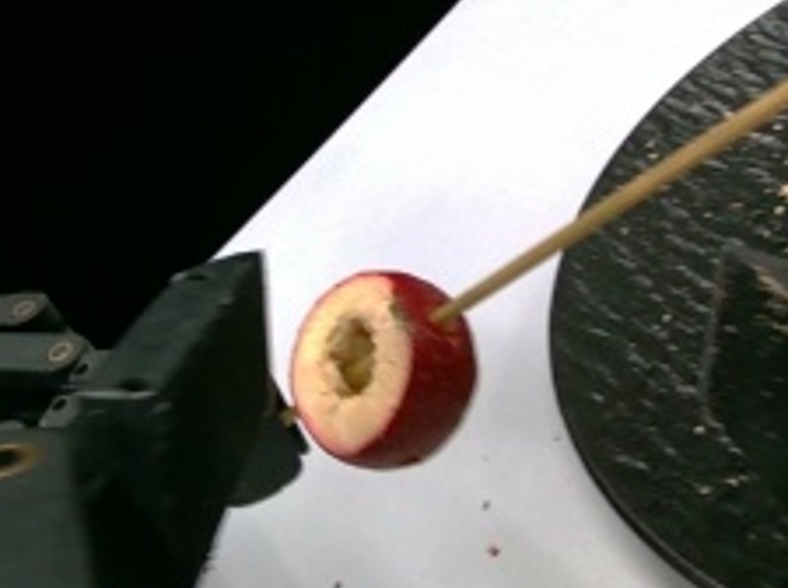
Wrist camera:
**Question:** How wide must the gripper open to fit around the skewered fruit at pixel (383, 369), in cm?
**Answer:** 3.0 centimetres

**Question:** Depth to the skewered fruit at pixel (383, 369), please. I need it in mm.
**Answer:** 116 millimetres

